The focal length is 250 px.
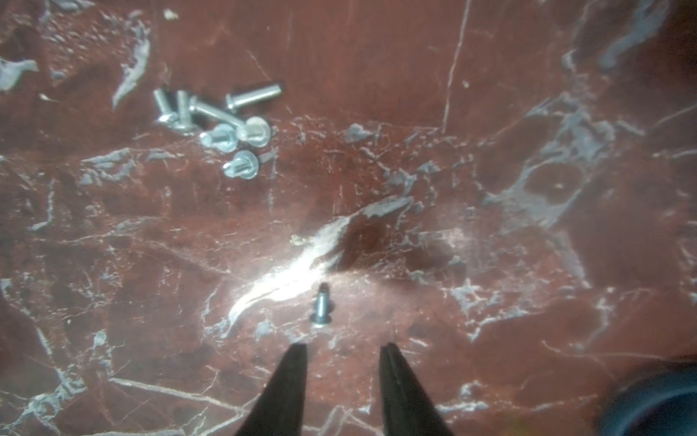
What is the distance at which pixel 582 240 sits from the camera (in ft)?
0.362

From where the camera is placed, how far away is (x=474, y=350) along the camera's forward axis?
5.23 inches

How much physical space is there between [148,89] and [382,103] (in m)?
0.102

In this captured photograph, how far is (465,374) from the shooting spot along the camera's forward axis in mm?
138

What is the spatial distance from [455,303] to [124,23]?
0.611ft

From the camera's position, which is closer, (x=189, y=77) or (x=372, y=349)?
(x=189, y=77)

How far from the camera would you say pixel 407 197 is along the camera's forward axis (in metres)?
0.111

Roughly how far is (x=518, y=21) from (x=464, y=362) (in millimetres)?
144

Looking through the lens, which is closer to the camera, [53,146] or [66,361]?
[53,146]

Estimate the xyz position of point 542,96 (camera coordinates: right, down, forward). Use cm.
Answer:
(7.3, -4.3, 9.5)

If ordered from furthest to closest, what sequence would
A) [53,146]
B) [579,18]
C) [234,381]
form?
1. [234,381]
2. [53,146]
3. [579,18]

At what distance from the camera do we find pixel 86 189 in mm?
124

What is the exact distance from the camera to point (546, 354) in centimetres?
13.0

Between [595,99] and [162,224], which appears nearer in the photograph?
[595,99]

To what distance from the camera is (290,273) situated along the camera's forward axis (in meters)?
0.128

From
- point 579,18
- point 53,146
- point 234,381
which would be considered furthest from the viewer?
point 234,381

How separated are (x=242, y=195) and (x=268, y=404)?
0.082 m

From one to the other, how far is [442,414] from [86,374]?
23.5 cm

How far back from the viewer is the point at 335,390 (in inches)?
5.92

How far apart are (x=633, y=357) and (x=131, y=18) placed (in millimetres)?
267

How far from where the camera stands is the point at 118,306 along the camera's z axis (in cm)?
14.6

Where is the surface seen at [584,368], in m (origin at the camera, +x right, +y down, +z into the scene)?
(0.119, 0.071, 0.130)

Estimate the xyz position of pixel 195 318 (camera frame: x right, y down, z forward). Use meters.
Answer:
(-0.089, 0.054, 0.143)
